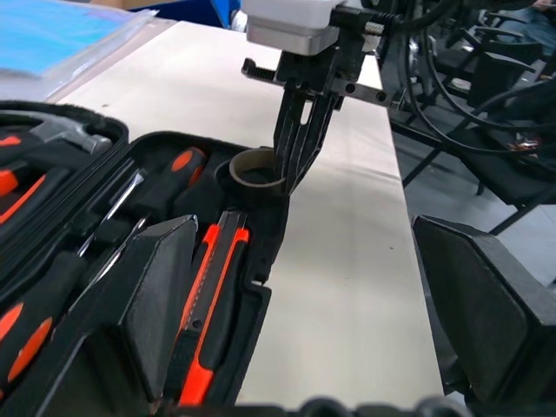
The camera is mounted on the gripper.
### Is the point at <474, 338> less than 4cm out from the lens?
no

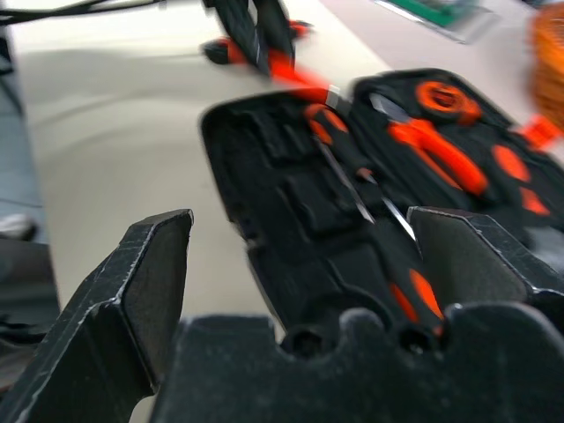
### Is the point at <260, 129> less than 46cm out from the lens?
yes

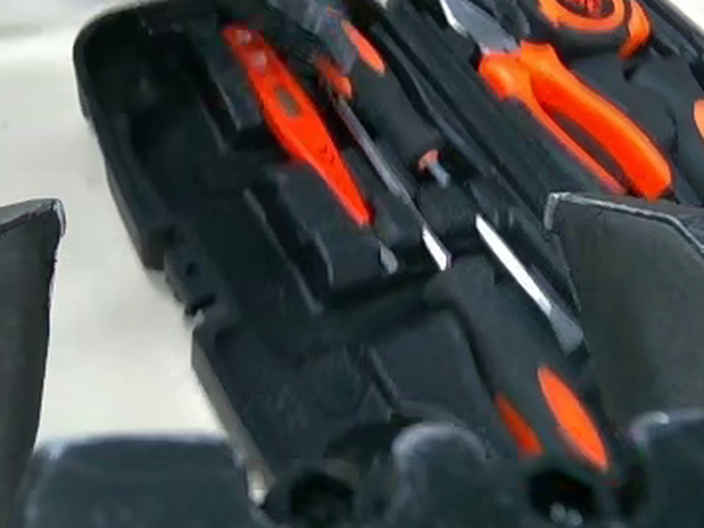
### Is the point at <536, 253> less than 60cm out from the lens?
yes

